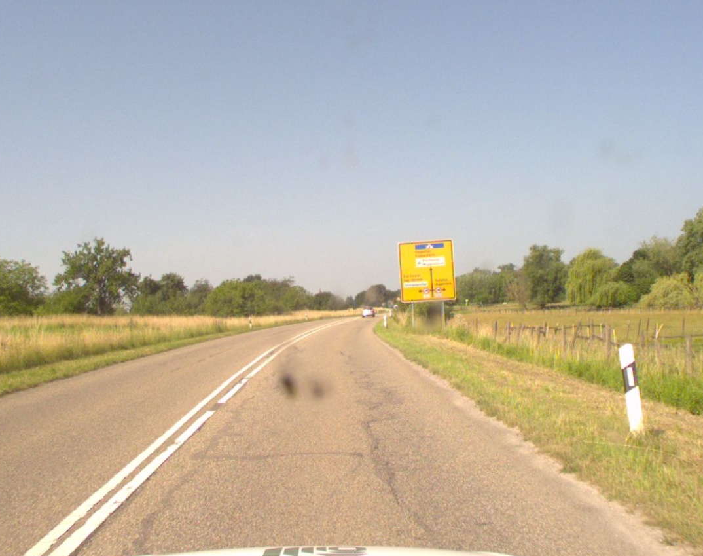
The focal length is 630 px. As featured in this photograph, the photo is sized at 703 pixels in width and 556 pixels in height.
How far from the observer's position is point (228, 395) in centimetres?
1098

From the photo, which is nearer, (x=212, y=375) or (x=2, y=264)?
(x=212, y=375)

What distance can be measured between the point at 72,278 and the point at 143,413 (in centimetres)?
6274

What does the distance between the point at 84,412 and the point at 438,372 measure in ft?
23.0

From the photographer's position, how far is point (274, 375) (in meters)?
14.1

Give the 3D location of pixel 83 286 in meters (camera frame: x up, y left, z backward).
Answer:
(-1.00, 30.26, -69.36)

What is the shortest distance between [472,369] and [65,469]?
10144 mm

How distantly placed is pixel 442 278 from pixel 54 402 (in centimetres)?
2840

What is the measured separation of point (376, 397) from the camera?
10.6 meters

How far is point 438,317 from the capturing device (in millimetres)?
38813

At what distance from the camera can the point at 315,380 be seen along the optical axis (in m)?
13.0

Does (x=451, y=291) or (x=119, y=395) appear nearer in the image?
(x=119, y=395)

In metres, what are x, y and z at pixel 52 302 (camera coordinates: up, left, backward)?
(-2.57, 32.41, -66.13)

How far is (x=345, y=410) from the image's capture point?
9150mm

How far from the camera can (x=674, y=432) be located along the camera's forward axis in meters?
7.57

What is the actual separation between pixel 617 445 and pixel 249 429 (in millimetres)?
4145

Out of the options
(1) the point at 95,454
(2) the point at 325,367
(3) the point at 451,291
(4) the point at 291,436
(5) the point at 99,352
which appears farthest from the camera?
(3) the point at 451,291

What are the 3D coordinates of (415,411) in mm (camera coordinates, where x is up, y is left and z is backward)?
(-1903, -892, -9122)

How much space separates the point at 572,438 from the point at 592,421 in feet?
2.14

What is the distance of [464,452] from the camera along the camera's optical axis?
6530mm

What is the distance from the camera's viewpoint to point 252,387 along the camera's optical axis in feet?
39.3

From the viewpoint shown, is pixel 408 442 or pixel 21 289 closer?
pixel 408 442

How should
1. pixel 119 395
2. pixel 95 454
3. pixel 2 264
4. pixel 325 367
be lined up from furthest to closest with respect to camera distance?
pixel 2 264, pixel 325 367, pixel 119 395, pixel 95 454
